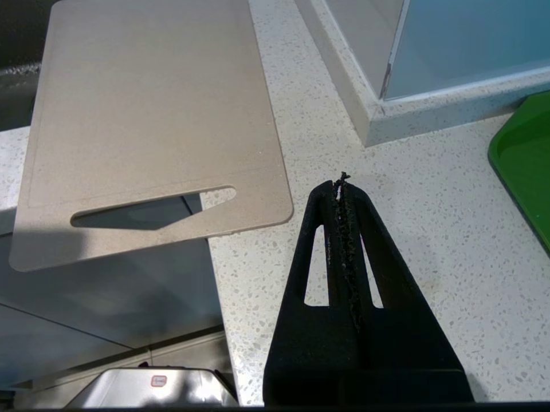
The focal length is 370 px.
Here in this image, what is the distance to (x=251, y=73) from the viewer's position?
1.588ft

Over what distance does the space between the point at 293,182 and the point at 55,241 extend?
0.245 meters

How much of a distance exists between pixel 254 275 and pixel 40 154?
0.936 feet

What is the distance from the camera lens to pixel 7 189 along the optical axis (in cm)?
42.1

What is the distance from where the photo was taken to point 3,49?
29.96 inches

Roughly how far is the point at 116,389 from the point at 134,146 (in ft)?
2.220

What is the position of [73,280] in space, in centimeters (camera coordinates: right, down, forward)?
(-30.5, 11.4, 58.4)

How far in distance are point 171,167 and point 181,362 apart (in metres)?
0.931

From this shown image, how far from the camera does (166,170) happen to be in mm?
419

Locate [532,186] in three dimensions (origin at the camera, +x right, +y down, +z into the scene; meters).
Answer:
(0.286, -0.021, 0.390)

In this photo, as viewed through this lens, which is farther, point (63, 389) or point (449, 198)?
point (63, 389)

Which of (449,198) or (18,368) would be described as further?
(18,368)

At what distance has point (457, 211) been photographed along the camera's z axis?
38.5 cm

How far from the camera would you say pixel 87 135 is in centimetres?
44.7

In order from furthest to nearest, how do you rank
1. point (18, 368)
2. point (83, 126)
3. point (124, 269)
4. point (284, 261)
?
point (18, 368)
point (124, 269)
point (83, 126)
point (284, 261)

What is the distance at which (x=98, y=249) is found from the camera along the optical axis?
35.8cm

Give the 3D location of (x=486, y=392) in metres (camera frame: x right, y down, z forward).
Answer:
(0.182, 0.161, 0.303)

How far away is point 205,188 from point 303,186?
0.349 ft

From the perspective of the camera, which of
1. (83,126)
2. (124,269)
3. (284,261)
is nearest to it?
(284,261)

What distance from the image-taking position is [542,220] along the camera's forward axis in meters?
0.371

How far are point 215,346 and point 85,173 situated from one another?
90.0 centimetres

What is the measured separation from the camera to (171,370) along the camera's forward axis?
35.47 inches
